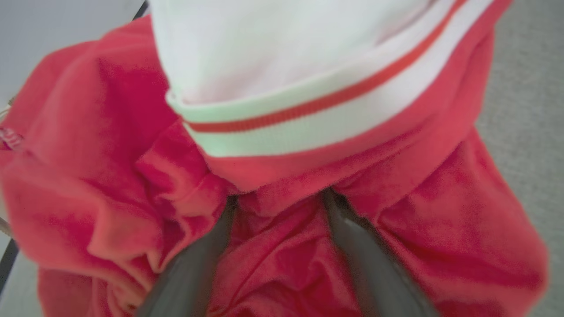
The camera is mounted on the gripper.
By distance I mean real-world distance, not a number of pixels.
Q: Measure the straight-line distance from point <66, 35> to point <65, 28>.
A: Around 0.014 metres.
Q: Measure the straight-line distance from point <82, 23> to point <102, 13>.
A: Around 0.053 metres.
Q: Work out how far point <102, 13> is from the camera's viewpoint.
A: Around 0.462 metres.
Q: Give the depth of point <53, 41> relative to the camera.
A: Around 0.390 metres.
